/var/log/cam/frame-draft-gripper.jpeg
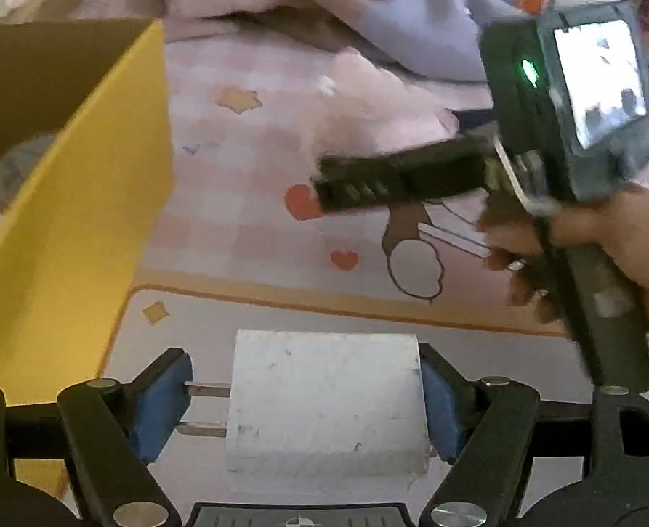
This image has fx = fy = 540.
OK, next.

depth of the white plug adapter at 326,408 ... 124 millimetres
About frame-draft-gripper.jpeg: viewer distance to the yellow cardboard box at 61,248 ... 195 millimetres
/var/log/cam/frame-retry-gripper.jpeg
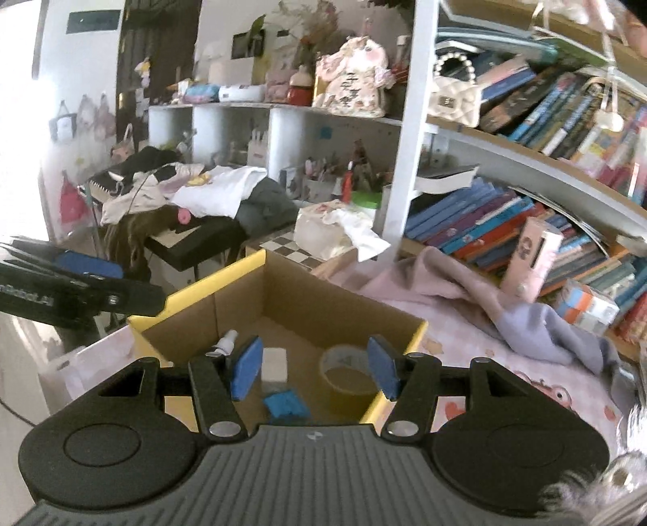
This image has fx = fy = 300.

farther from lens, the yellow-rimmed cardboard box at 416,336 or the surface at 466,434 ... the yellow-rimmed cardboard box at 416,336
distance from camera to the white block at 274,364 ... 339 millimetres
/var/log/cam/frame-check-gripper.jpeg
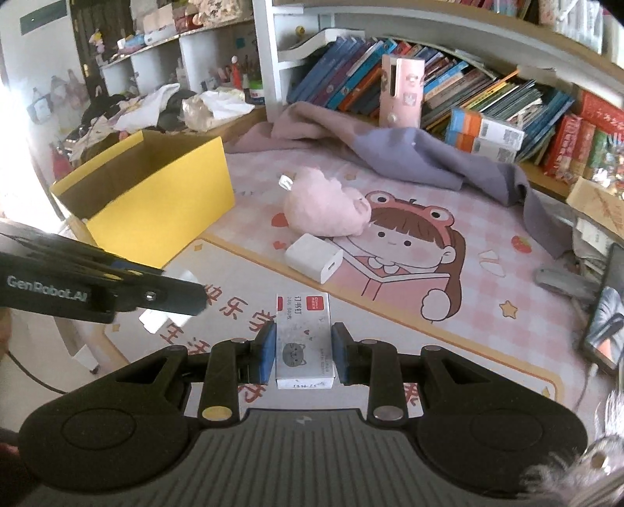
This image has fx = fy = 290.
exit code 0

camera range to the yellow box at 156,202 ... 317 millimetres
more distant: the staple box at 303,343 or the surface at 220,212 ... the surface at 220,212
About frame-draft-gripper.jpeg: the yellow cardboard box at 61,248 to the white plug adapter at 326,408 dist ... 131 millimetres
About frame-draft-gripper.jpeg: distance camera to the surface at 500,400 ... 95 millimetres
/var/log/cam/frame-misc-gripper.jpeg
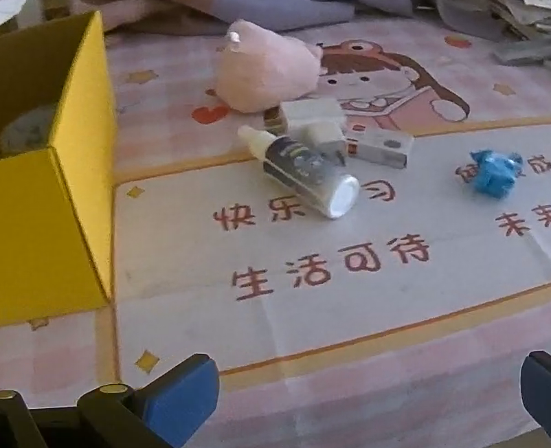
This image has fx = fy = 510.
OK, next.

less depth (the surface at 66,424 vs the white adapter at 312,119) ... the surface at 66,424
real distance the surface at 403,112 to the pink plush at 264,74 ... 143 millimetres
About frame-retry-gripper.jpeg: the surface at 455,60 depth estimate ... 439 millimetres
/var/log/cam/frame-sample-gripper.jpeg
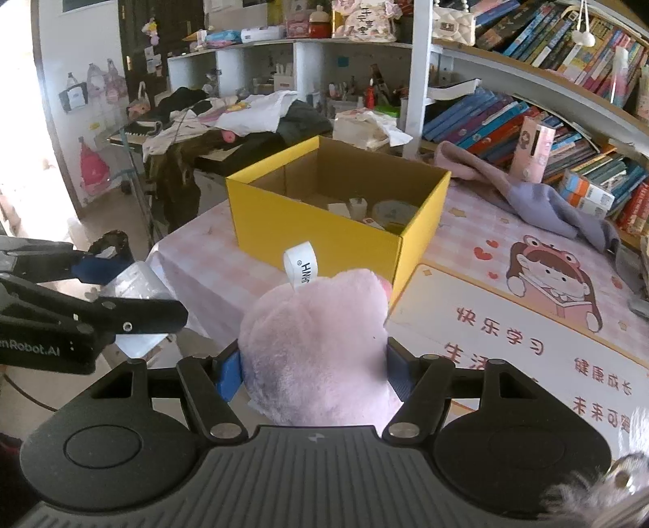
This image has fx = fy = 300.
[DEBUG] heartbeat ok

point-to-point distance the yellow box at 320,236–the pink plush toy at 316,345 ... 235 millimetres
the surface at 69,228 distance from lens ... 1878 millimetres
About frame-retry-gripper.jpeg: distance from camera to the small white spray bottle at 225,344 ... 373 millimetres
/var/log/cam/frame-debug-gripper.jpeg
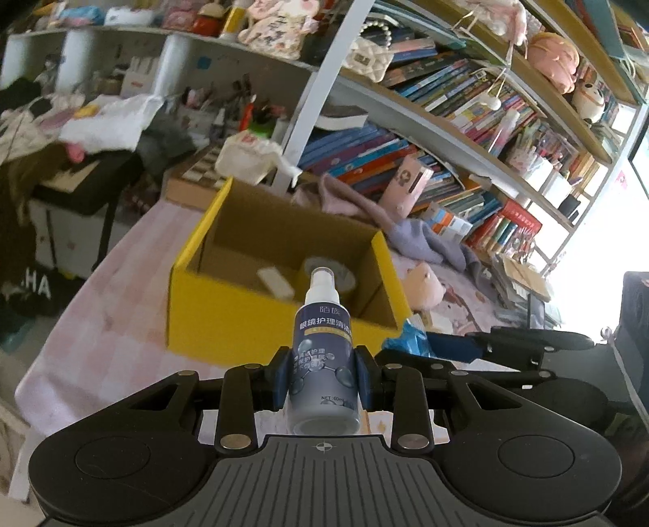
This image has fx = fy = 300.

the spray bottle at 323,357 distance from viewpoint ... 129 millimetres
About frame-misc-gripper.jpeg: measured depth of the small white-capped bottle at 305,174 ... 359 millimetres
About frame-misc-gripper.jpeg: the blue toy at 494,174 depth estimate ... 368 millimetres
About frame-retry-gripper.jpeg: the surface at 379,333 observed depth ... 349 millimetres
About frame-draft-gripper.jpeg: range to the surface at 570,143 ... 203 millimetres
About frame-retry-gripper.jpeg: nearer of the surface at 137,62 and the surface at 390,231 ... the surface at 390,231
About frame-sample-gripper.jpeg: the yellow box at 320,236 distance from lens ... 328 millimetres
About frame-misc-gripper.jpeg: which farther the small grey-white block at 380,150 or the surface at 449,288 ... the small grey-white block at 380,150
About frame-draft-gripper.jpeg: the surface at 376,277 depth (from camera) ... 313 millimetres
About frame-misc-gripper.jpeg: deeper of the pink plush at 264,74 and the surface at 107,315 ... the pink plush at 264,74
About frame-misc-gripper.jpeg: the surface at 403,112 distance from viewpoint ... 478 millimetres
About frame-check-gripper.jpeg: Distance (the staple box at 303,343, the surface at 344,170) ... 428 millimetres
